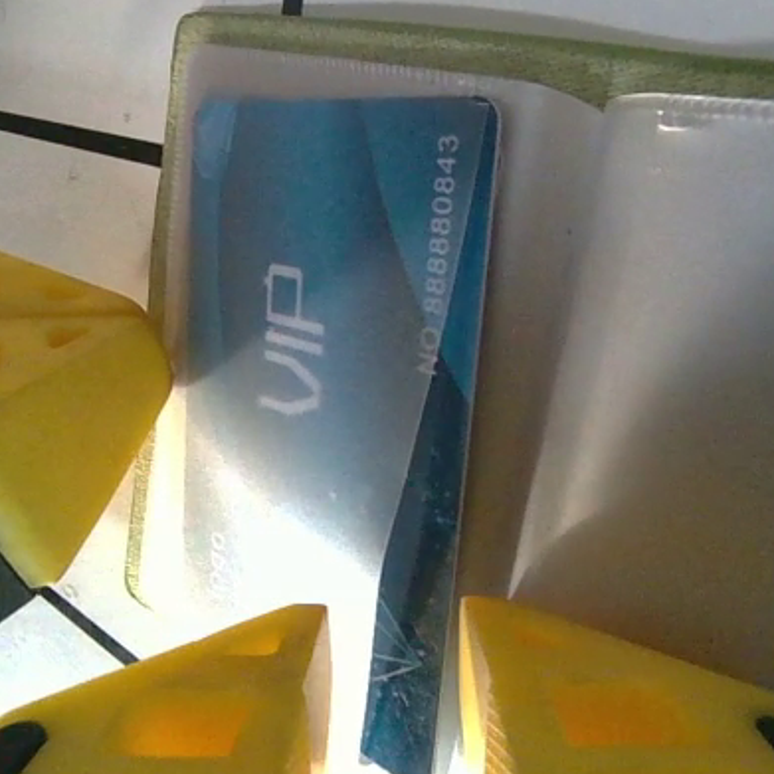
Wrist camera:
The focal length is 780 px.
The gripper-frame move from the fingertips to the blue card at (337, 266) is one centimetre left, four centimetres up and three centimetres forward.
